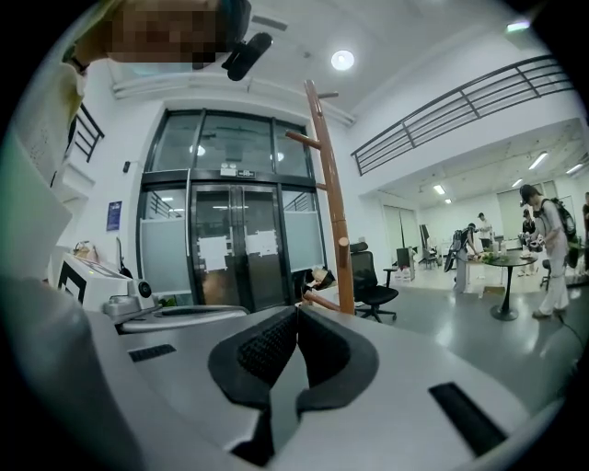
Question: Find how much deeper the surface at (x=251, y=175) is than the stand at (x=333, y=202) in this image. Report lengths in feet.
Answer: 7.6 ft.

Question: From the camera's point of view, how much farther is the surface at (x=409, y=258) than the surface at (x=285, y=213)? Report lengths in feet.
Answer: 3.1 ft.

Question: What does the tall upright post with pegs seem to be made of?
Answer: Brown wood

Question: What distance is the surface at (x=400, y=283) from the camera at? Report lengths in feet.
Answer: 11.5 ft.

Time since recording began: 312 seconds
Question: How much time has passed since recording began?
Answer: 312 seconds

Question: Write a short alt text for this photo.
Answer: A fisheye view from a gripper shows a bright, high-ceilinged room with double doors, a coat rack and people working in the background.

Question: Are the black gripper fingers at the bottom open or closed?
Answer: Nearly closed, with the tips together

